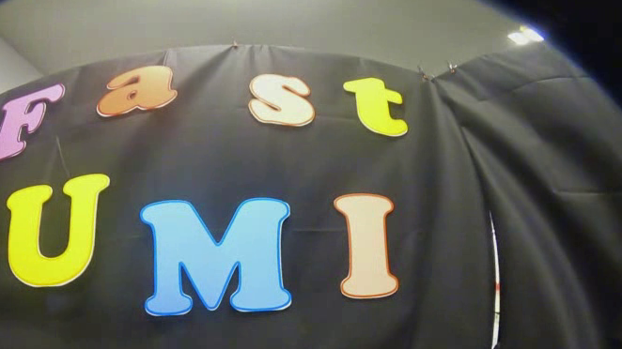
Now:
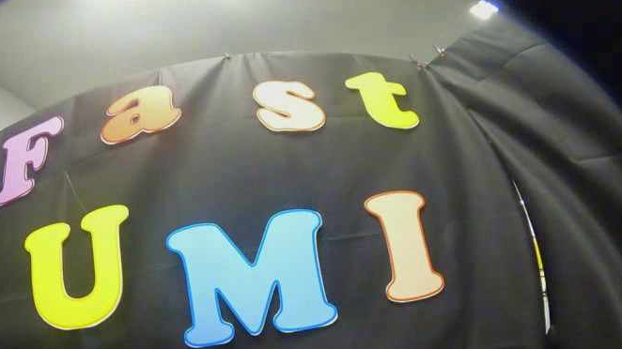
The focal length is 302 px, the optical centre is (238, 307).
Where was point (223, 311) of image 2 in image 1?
[184, 285]
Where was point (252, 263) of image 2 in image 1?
[217, 242]
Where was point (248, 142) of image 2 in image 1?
[235, 129]
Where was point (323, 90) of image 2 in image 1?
[319, 89]
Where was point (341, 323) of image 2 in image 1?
[293, 309]
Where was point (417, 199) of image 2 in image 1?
[386, 204]
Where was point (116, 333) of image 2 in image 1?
[81, 294]
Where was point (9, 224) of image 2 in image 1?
out of view
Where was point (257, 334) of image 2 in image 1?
[213, 310]
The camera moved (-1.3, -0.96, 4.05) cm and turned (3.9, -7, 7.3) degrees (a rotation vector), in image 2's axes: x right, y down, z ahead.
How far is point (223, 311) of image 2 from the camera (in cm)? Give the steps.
In image 1: (184, 285)
Lens distortion: small
Without the rotation = (184, 285) rotated by (-3.9, 7, -7.3) degrees = (220, 310)
Shift in x = 220 − 223 = -3 px, too small to triangulate
Estimated depth ≈ 64.3 cm
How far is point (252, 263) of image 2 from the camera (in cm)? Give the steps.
In image 1: (217, 242)
Lens distortion: too large to triangulate
Estimated depth ≈ 64.1 cm
